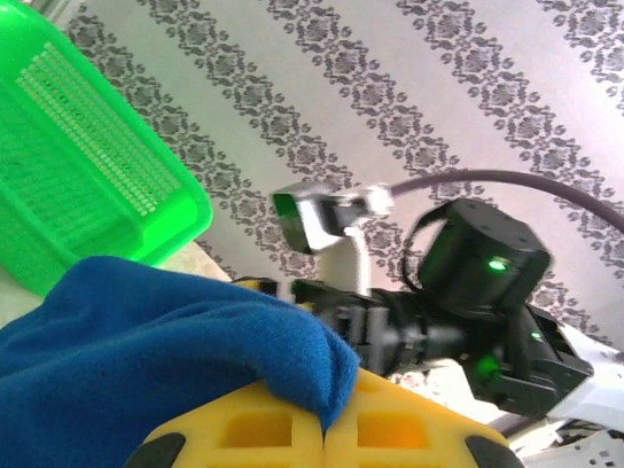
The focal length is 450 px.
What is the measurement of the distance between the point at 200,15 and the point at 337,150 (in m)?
0.28

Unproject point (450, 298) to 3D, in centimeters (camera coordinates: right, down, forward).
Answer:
(9.1, 4.2, 29.5)

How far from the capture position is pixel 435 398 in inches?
31.18

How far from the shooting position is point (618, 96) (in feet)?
1.91

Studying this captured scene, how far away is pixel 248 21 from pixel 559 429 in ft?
2.47

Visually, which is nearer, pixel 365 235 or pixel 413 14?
pixel 413 14

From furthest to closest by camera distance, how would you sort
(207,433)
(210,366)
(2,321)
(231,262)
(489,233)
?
1. (231,262)
2. (2,321)
3. (489,233)
4. (210,366)
5. (207,433)

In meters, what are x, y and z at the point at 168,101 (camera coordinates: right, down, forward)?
(-0.223, -0.206, 0.697)

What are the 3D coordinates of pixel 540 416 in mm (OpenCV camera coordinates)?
(162, 129, 317)

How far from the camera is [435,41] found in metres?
0.60

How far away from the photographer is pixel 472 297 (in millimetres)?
290

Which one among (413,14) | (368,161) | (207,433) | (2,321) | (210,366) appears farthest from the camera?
(368,161)

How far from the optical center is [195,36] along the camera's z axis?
2.150 feet

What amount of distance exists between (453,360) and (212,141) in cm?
52.0

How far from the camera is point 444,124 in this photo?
0.64 meters

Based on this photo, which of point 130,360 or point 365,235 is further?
point 365,235

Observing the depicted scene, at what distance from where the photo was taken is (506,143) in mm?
630

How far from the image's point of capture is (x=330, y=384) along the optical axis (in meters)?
0.07

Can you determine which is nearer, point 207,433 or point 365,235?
point 207,433

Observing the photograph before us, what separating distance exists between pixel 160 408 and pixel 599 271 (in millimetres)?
739

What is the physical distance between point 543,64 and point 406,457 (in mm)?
655

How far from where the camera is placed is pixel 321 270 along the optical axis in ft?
0.96

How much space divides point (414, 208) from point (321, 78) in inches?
9.35
